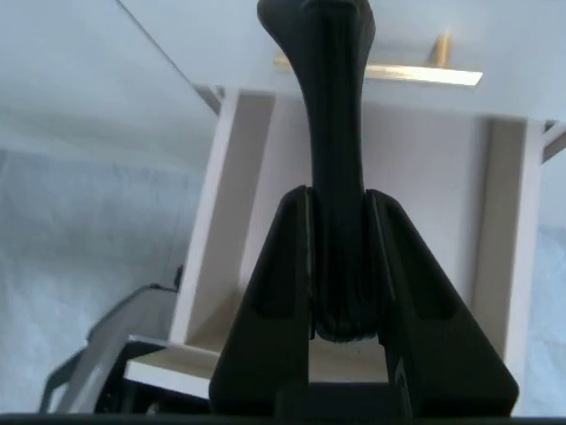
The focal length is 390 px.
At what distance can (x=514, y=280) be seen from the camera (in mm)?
385

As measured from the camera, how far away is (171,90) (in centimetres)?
40.9

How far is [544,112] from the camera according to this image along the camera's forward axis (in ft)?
1.019

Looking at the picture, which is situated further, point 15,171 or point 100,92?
point 15,171

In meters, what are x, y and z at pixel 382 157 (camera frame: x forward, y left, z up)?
(0.551, -0.145, 0.080)

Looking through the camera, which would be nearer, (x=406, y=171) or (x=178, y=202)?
(x=406, y=171)

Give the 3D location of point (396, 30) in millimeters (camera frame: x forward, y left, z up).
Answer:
(243, -73, 118)

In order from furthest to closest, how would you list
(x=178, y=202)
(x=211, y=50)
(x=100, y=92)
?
(x=178, y=202) > (x=100, y=92) > (x=211, y=50)

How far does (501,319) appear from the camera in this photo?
392 mm

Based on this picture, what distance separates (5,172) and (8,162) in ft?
0.104

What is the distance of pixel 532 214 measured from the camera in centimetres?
38.7

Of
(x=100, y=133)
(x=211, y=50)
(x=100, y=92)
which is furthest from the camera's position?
(x=100, y=133)

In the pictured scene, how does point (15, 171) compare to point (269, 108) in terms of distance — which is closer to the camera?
point (269, 108)

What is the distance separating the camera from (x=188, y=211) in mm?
1048

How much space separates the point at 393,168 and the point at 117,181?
824 millimetres

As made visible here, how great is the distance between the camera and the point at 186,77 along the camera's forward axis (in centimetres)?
36.9

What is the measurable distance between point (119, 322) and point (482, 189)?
0.673m

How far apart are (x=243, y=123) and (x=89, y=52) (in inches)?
7.03

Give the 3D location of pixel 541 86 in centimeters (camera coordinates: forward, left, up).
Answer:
(27.4, -19.4, 9.4)

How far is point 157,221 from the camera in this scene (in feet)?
3.484

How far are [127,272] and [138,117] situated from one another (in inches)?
25.46

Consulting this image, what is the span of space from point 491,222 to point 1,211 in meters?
1.262

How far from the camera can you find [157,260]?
104.9 centimetres
